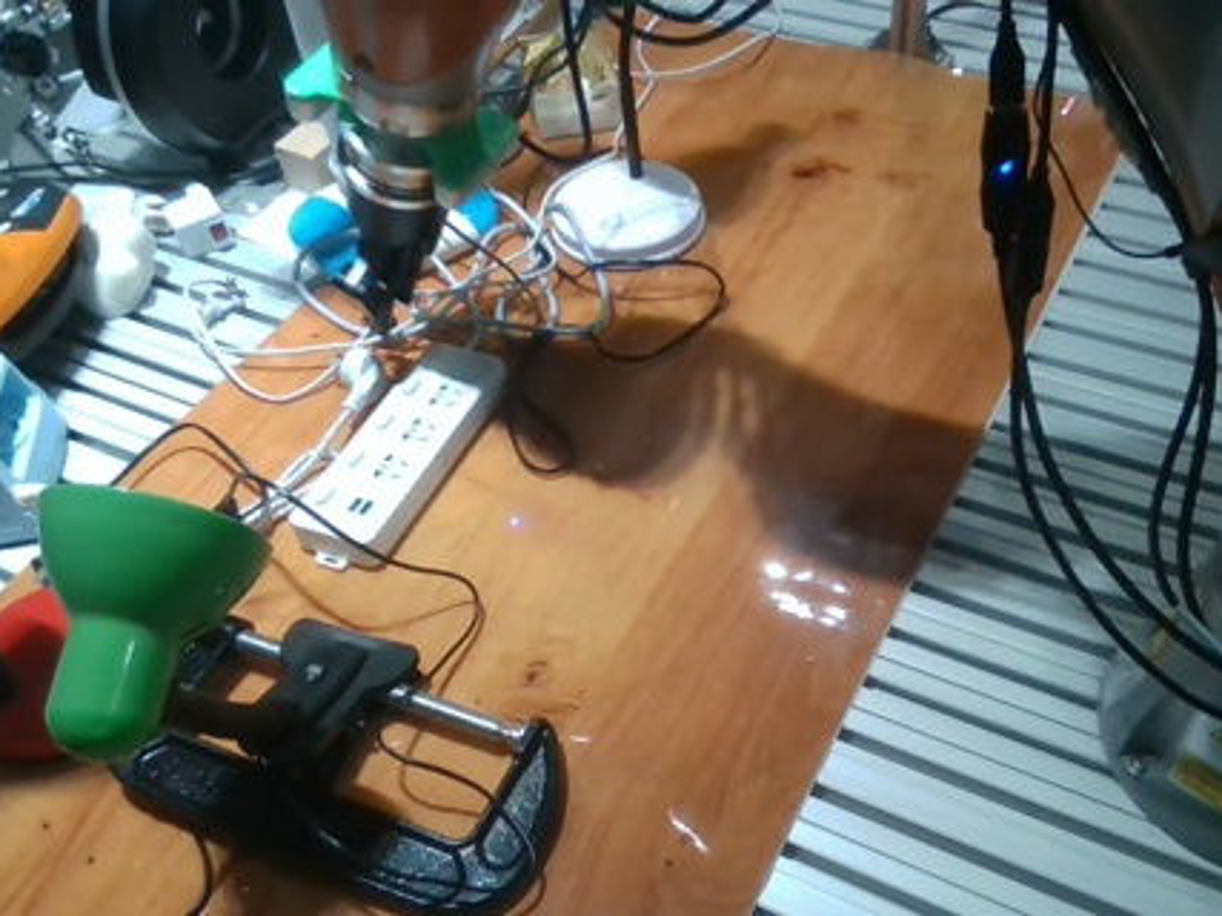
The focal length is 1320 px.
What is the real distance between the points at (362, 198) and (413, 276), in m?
0.137
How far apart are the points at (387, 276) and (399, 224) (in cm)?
7.9
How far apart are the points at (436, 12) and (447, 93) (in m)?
0.082
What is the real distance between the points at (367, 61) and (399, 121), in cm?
5.3
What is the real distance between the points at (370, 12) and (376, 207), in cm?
19.5
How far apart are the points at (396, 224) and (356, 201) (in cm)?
3.4
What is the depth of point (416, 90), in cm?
83.5
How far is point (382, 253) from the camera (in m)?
0.988
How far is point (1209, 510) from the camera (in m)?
0.723
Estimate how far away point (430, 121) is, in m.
0.873
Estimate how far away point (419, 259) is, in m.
1.064
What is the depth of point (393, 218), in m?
0.958
